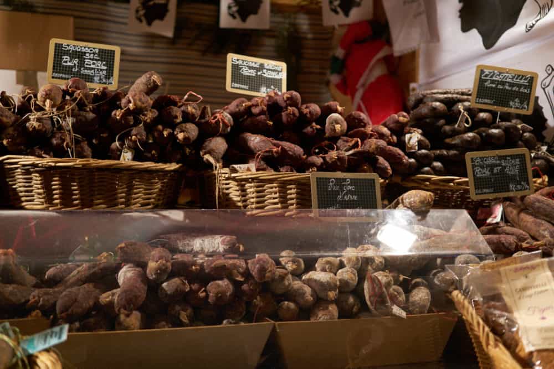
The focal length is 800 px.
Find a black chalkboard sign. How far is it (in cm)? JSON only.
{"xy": [83, 63], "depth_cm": 169.6}
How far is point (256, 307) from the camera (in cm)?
133.0
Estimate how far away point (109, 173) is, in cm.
157.3
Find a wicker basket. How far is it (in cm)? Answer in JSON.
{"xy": [259, 192], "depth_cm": 163.3}
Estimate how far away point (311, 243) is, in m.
1.41
